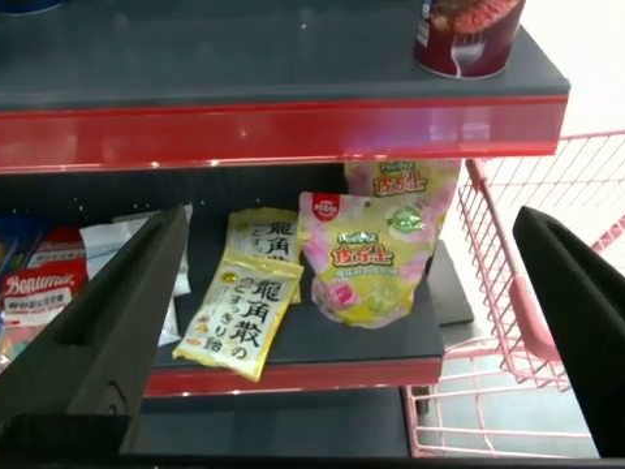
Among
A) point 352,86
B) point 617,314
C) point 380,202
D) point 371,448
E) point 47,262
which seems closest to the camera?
point 617,314

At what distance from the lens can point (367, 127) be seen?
28.7cm

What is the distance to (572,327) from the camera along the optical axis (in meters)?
0.10

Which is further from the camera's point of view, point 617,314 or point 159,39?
point 159,39

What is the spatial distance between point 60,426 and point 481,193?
0.54 m

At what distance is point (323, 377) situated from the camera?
594 millimetres

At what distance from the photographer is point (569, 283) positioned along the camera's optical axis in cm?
9.8

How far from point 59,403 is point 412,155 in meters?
0.27

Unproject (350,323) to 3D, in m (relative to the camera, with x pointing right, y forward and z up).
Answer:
(0.057, 0.623, -0.130)

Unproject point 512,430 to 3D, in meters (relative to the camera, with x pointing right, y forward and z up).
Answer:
(0.465, 0.992, -0.456)

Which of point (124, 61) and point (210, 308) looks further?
point (210, 308)

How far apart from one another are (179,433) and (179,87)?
0.83 m

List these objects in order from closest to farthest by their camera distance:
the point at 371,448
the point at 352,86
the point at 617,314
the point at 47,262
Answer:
the point at 617,314 → the point at 352,86 → the point at 47,262 → the point at 371,448

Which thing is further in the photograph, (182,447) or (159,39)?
(182,447)

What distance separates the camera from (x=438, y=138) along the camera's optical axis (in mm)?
291

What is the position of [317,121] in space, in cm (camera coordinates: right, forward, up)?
(0.3, 28.4, 7.4)

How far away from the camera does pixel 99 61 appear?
0.31 m

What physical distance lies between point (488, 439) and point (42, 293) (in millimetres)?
948

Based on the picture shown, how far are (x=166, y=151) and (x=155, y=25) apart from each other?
0.449ft

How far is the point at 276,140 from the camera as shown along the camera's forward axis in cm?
29.0

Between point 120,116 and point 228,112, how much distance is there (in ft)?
0.23

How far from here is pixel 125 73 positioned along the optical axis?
30.1cm

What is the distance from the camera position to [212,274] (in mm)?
685
